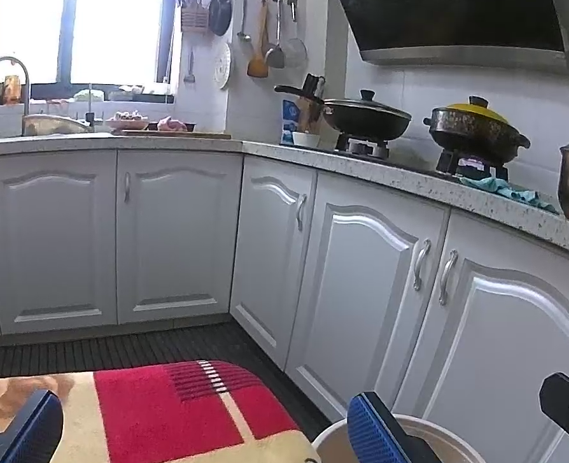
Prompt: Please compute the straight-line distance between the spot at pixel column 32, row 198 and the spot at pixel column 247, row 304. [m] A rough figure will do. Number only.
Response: 0.9

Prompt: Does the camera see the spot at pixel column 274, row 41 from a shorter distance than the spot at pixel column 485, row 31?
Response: Nope

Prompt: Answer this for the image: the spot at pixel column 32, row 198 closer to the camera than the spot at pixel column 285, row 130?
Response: Yep

